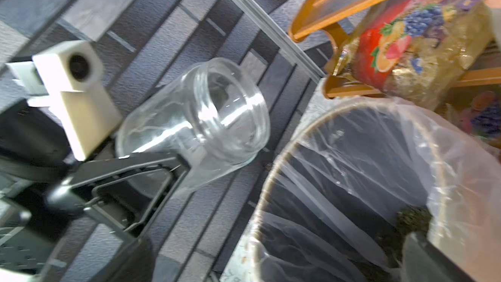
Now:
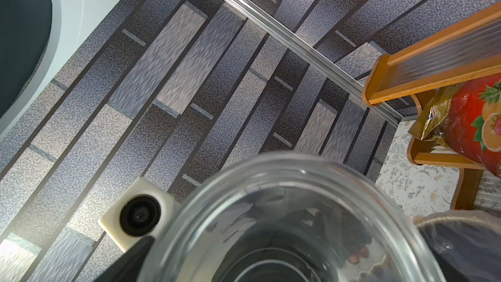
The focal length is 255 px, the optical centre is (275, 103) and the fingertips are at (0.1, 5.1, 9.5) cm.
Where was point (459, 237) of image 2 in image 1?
[349, 125]
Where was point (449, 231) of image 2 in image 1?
[343, 121]
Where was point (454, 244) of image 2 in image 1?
[344, 132]
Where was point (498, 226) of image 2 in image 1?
[374, 103]
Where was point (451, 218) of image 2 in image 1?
[345, 108]
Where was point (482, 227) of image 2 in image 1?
[364, 108]
